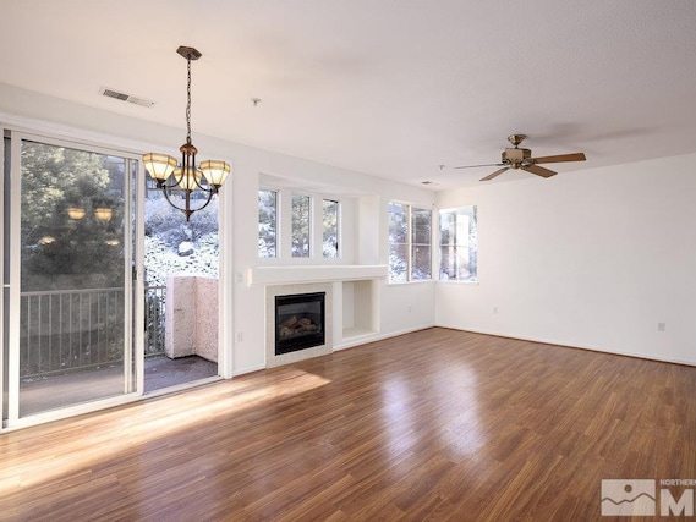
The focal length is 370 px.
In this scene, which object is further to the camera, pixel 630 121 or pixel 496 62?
pixel 630 121

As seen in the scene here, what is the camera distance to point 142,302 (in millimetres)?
3749

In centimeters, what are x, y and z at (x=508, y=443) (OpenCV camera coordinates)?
(119, 135, 272)

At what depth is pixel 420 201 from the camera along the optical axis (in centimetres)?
703

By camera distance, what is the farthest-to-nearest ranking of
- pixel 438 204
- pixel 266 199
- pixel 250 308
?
pixel 438 204, pixel 266 199, pixel 250 308

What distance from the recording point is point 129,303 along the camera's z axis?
366cm

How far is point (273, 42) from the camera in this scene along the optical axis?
2303 mm

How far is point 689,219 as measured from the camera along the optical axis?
4611 millimetres

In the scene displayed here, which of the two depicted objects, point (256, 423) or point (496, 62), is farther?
point (256, 423)

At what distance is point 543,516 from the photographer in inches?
77.0

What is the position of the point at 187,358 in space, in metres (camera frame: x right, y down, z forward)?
(-2.20, 1.35, 5.23)

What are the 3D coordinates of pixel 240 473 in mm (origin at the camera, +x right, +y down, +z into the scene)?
(-686, 1364, 2423)

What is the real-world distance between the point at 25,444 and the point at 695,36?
5.24m

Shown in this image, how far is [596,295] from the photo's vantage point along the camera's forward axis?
17.7 feet

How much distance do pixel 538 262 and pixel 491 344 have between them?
5.08 ft

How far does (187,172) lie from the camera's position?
250 centimetres

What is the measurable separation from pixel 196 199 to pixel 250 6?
338 centimetres

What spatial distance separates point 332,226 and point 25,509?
190 inches

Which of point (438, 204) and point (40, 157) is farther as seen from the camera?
point (438, 204)

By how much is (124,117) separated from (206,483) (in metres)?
3.22

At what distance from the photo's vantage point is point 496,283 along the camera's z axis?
6.49m

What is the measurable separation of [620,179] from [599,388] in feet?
9.95

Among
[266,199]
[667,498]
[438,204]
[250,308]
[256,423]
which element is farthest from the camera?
[438,204]
